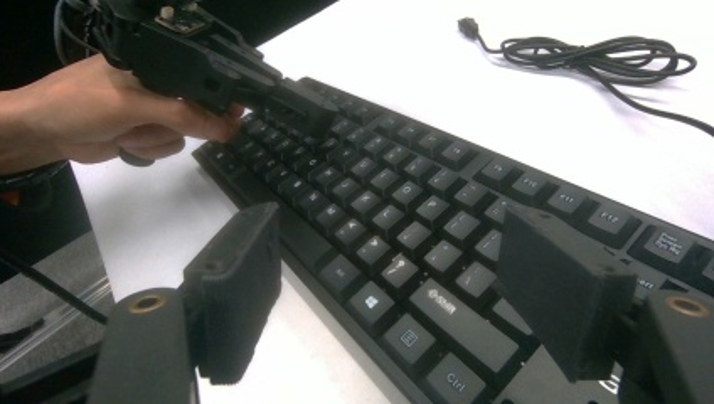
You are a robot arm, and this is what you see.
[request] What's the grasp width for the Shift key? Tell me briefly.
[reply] Approximately 1.4 centimetres.
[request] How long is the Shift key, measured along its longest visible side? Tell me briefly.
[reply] Around 4.4 centimetres long.
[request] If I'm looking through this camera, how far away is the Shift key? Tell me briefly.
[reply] Roughly 14.1 centimetres.
